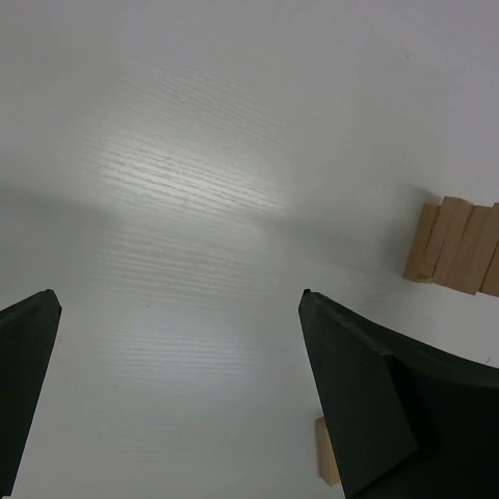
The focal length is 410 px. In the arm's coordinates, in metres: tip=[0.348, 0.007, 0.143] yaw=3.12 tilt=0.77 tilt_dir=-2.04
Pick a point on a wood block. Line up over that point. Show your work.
Wood block: pixel (430, 210)
Where the gripper would land: (106, 243)
Offset right in the picture ≈ 0.298 m
Offset up in the picture ≈ 0.010 m
Picture right, in the arm's axes = (cos(yaw), sin(yaw)) = (cos(3.12), sin(3.12)) = (-1.000, 0.022)
Picture up, in the arm's axes = (-sin(yaw), cos(yaw)) = (-0.022, -1.000)
Move = offset right · picture right + offset up · picture up = 0.298 · (-1.000, 0.022) + 0.010 · (-0.022, -1.000) = (-0.298, -0.003) m
New position = tip + move = (0.348, 0.007) + (-0.298, -0.003) = (0.050, 0.004) m
Distance to move = √((-0.298)² + (-0.003)²) = 0.298 m
Lined up to begin with (within 0.02 m)? 0.298 ≥ 0.02, so no
